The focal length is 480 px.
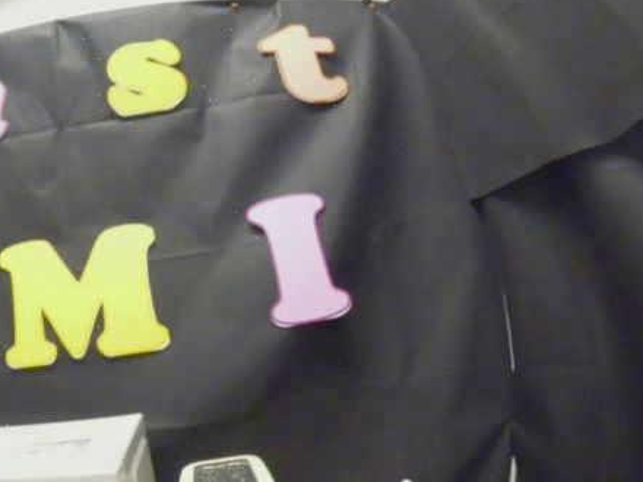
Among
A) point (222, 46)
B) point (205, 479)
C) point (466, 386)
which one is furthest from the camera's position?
point (222, 46)

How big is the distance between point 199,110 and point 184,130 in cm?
7.5

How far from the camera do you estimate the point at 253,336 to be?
2.994 feet

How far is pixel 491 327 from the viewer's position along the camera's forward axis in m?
1.011

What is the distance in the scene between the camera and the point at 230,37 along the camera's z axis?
1.145m

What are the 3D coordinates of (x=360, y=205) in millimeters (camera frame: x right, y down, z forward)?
(88, -90, 1042)

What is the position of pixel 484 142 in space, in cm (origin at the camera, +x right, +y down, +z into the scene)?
(38.3, -26.0, 101.2)

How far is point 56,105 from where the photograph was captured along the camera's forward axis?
95.8 cm

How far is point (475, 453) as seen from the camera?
3.076 ft

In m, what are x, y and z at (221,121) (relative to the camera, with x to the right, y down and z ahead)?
(-0.214, -0.318, 1.045)

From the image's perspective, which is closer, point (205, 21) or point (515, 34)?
point (515, 34)

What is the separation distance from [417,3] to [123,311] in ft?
3.883

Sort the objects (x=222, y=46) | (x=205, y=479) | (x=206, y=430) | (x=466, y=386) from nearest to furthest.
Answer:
(x=205, y=479) → (x=206, y=430) → (x=466, y=386) → (x=222, y=46)

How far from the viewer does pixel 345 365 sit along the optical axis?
0.941 meters

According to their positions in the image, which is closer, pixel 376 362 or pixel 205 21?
pixel 376 362

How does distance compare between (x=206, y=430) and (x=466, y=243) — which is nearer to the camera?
(x=206, y=430)

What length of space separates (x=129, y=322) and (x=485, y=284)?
0.788 m

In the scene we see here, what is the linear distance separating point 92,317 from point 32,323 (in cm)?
13.1

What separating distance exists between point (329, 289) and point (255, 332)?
0.185m

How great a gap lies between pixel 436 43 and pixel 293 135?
0.496 m

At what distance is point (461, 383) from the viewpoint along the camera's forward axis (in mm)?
969

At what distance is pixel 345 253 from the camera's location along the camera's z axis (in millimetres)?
1005

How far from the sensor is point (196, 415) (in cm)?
83.8
